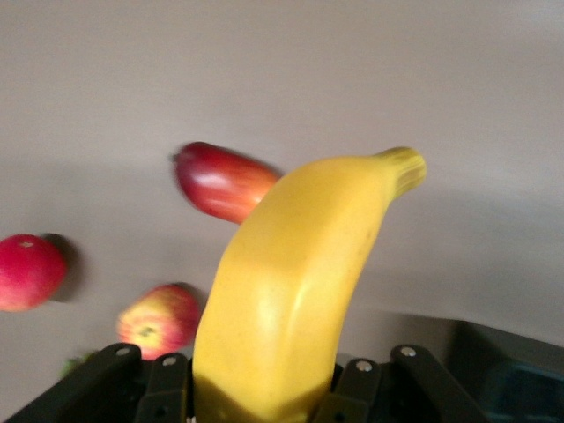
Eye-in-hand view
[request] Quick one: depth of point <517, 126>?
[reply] Approx. 0.319 meters
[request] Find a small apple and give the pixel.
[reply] <159, 318>
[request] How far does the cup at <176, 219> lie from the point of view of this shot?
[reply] Not in the image
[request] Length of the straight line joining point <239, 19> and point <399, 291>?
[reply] Approx. 0.321 meters
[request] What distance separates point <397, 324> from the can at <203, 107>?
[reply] No can in view
